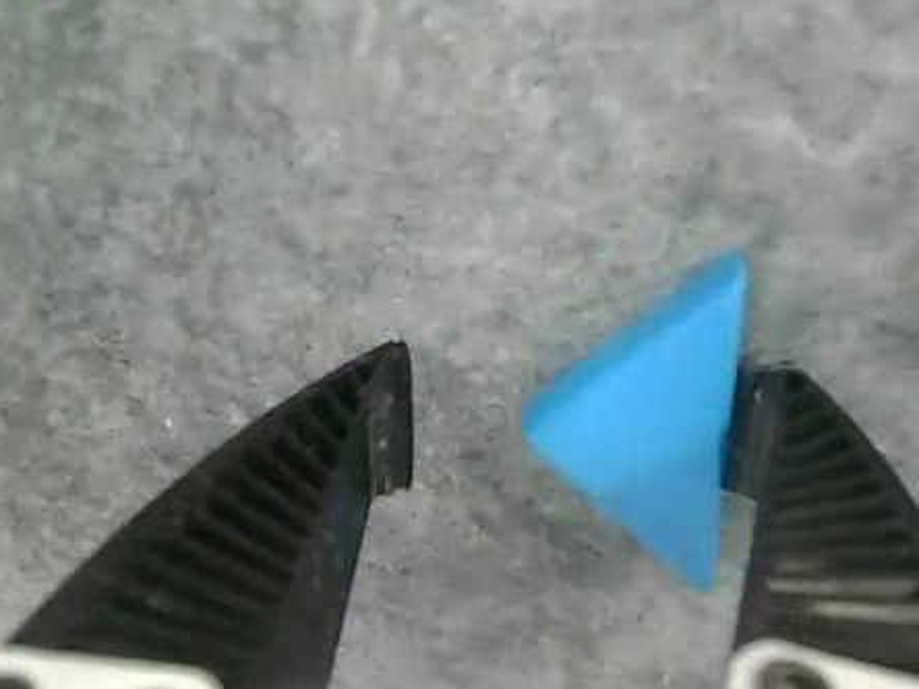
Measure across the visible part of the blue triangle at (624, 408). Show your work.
Actual span ≈ 2.5 cm
Opposite edges: (533, 397), (732, 421)
Apparent span = √((732 − 533)² + (421 − 397)²) = 200 px
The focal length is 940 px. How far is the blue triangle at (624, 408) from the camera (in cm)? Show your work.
Depth = focal length × actual span ÷ apparent span = 940 × 2.5 ÷ 200 = 11.8 cm
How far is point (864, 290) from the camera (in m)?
0.12
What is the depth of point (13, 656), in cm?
7.4
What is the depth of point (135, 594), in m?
0.09
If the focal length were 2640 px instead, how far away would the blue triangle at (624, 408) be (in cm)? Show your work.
Depth = focal length × actual span ÷ apparent span = 2640 × 2.5 ÷ 200 = 33.0 cm
